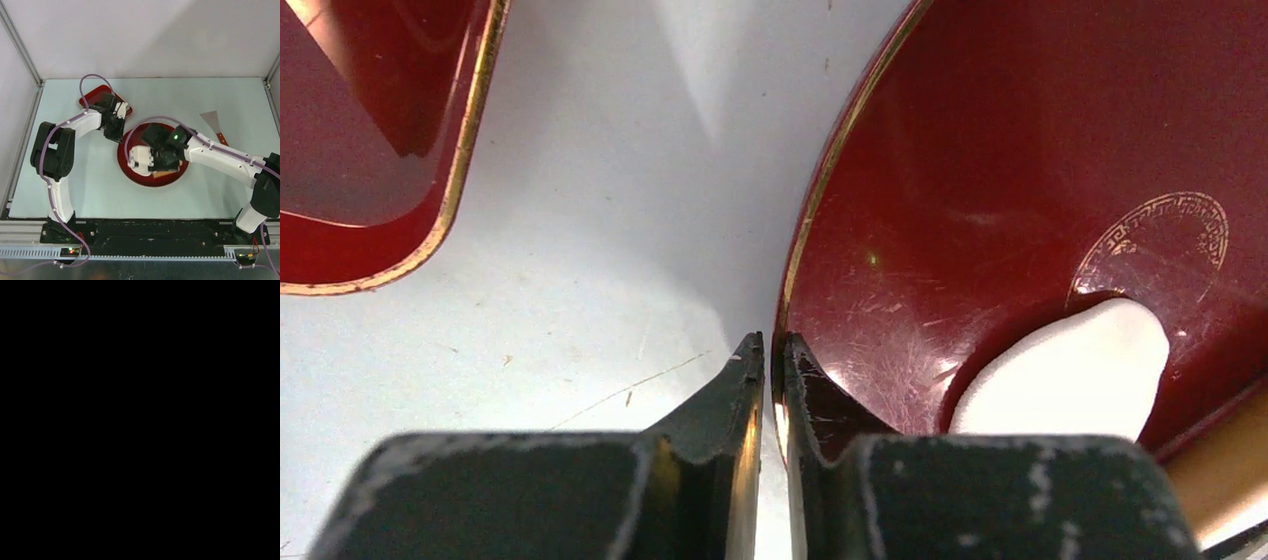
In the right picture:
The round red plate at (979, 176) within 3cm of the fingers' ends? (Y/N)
N.
